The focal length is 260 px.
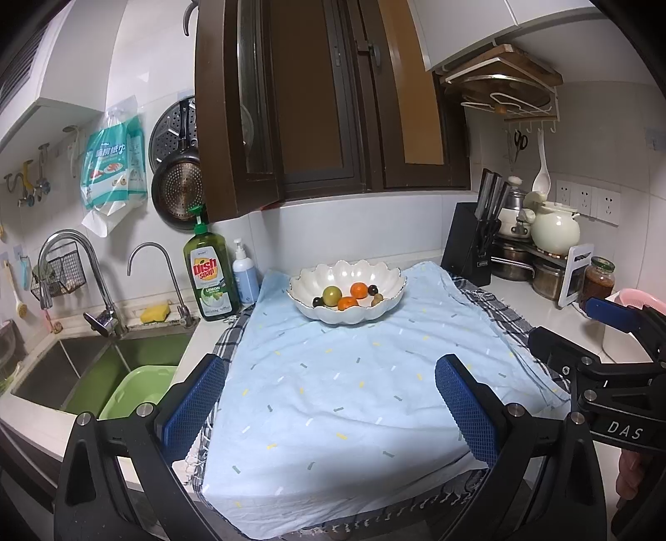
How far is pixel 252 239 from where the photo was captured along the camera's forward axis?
0.684 m

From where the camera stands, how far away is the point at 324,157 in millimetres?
776

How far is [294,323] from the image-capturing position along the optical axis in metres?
0.577

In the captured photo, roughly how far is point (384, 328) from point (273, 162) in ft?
1.592

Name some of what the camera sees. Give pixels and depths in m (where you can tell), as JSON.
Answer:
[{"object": "pale green plastic basin", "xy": [137, 391], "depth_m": 0.576}, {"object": "light blue speckled cloth", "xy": [354, 391], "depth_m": 0.374}, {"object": "white scalloped ceramic bowl", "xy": [391, 291]}, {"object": "yellow-green round fruit", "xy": [333, 295], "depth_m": 0.607}, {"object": "green dish-soap bottle", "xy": [210, 270], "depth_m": 0.579}, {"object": "bench", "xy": [541, 299], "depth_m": 0.536}]

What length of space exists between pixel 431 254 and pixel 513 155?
472 mm

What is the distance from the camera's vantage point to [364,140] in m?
0.715

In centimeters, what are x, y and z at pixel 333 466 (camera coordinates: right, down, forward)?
(0.4, 22.1, 25.1)

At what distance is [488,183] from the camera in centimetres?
49.7

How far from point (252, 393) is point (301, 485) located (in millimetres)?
185

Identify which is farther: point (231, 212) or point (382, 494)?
point (231, 212)

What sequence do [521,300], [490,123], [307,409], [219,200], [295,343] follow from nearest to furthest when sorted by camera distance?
1. [307,409]
2. [219,200]
3. [295,343]
4. [521,300]
5. [490,123]

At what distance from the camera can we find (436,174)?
772 mm

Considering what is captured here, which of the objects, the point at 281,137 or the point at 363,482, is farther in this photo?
the point at 281,137

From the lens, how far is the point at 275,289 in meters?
0.713

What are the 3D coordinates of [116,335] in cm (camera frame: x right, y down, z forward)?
(-67.4, 16.5, 58.7)

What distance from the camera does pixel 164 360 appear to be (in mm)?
630

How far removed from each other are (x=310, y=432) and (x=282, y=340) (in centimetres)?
23.8
